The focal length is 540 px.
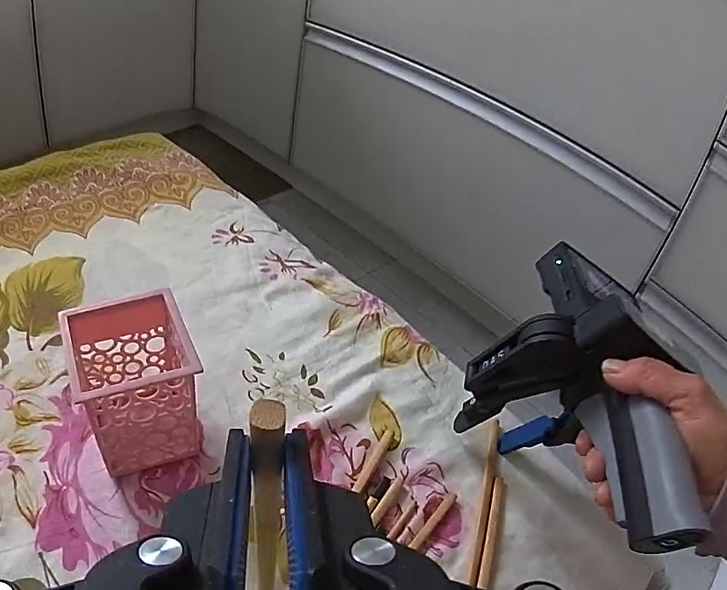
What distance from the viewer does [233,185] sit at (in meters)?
1.211

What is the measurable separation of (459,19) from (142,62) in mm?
783

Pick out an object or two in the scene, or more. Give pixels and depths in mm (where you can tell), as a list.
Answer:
- single chopstick [268,487]
- pink holder [135,386]: 281 mm

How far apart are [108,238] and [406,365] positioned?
32.8 cm

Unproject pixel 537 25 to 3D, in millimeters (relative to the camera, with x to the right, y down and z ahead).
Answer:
(252, -367, 656)

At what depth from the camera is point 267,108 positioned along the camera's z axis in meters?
1.120

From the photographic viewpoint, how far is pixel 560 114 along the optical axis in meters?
0.692

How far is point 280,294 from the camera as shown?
505 mm

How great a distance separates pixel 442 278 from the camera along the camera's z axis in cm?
100.7

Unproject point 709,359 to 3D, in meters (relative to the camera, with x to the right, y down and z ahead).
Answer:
(0.502, 0.085, 0.657)

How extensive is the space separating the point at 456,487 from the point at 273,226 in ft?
1.121

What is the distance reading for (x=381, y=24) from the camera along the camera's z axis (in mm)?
828

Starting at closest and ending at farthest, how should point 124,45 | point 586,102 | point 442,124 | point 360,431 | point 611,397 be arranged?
point 611,397 → point 360,431 → point 586,102 → point 442,124 → point 124,45

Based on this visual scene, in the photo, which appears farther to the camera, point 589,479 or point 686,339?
point 686,339

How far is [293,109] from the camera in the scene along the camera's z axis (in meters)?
1.066

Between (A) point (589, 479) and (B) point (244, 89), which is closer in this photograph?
(A) point (589, 479)

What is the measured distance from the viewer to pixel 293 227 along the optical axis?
3.708 feet

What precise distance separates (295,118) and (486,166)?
0.454 m
